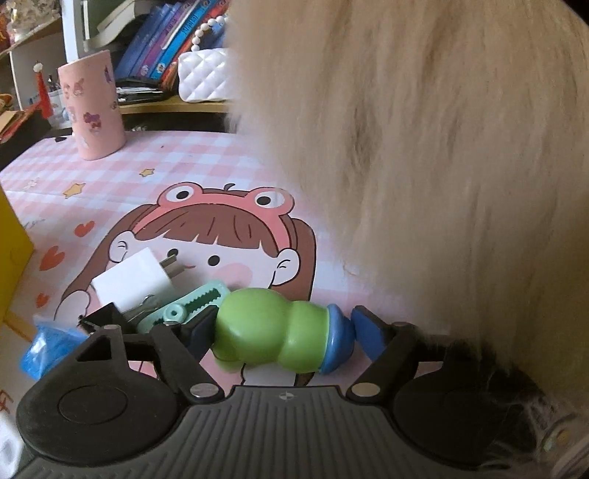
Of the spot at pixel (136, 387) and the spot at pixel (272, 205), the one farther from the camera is the spot at pixel (272, 205).
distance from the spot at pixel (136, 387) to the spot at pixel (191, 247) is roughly 18.5 cm
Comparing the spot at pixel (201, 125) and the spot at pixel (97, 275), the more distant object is the spot at pixel (201, 125).
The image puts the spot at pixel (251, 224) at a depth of 25.2 cm.
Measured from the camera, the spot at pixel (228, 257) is 22.3 cm away.
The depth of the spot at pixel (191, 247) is 22.8 cm.
